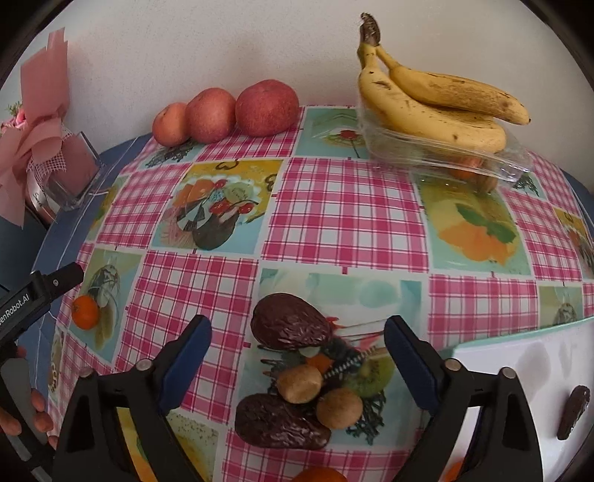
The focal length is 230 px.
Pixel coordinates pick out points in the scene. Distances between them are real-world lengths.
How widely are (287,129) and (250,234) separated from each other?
0.543ft

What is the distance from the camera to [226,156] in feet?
0.797

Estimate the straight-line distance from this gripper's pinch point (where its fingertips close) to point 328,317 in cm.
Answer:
2.5

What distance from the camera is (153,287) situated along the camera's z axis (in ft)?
0.566

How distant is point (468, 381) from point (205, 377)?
15.3 centimetres

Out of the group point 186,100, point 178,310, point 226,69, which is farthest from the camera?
point 186,100

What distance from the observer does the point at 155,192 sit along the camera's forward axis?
22.9 cm

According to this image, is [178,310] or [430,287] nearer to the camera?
[430,287]

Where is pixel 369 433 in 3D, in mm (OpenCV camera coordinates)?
(46, 112, 104)

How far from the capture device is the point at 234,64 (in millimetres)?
236

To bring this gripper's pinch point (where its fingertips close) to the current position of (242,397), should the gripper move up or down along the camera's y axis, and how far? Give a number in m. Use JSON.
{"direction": "down", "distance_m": 0.057}

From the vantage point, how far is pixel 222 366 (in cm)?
13.7

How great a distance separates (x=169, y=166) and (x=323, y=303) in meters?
0.261

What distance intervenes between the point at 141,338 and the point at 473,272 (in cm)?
27.2

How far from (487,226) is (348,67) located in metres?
0.258

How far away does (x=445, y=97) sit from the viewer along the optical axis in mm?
140

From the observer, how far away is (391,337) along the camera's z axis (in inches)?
3.88

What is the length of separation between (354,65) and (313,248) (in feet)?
0.863

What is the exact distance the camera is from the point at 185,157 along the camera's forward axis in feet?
0.849

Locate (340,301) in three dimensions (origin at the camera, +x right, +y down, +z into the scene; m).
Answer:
(0.030, 0.031, 0.146)

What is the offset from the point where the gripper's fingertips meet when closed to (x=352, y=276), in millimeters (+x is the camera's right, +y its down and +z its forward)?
(38, -22, 22)

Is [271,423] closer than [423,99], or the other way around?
[271,423]

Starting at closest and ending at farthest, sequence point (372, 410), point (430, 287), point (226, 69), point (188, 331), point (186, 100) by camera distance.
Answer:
point (188, 331) → point (372, 410) → point (430, 287) → point (226, 69) → point (186, 100)

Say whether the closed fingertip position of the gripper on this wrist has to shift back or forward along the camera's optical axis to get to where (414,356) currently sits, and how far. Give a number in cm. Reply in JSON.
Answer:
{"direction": "back", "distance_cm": 5.4}

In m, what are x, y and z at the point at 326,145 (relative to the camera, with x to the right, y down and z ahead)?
(0.034, -0.121, 0.230)

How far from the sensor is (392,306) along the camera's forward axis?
5.46 inches

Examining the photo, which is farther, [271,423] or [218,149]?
[218,149]
